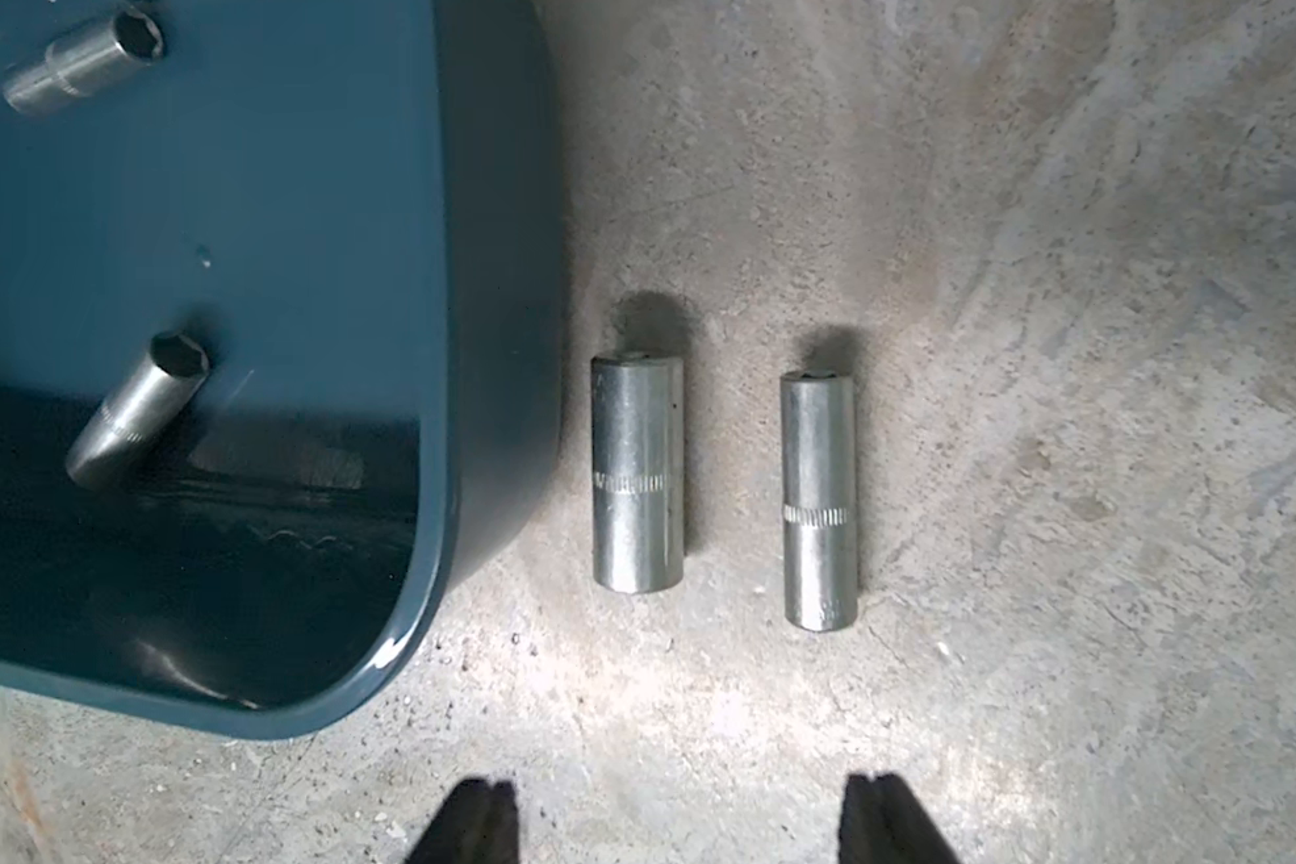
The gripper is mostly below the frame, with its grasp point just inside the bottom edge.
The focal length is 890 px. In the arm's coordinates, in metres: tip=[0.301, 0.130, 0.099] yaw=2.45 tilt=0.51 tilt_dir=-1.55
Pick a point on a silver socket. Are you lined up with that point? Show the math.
Silver socket: at (636, 385)
Going straight down, the gripper lands at: (812, 559)
Gap right in the picture ≈ -0.035 m
Gap up in the picture ≈ 0.030 m
Picture right, in the arm's axes = (cos(yaw), sin(yaw)) = (cos(2.45), sin(2.45)) = (-0.770, 0.638)
Picture up, in the arm's axes = (-sin(yaw), cos(yaw)) = (-0.638, -0.770)
Move = gap right * picture right + gap up * picture up = -0.035 * (-0.770, 0.638) + 0.030 * (-0.638, -0.770) = (0.008, -0.045) m
New position = tip + move = (0.301, 0.130) + (0.008, -0.045) = (0.309, 0.085) m
Distance to move = sqrt(0.008^2 + (-0.045)^2) = 0.046 m
Lined up (within 0.02 m)? 0.046 >= 0.02, so no
